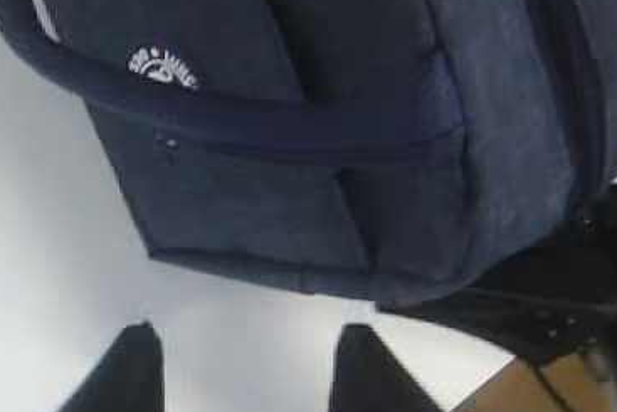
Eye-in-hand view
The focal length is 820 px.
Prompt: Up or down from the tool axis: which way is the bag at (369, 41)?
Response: up

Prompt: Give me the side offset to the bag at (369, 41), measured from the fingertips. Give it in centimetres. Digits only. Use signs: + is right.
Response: +2.8

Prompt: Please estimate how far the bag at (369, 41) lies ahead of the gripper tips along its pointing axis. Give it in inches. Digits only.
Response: 3.3

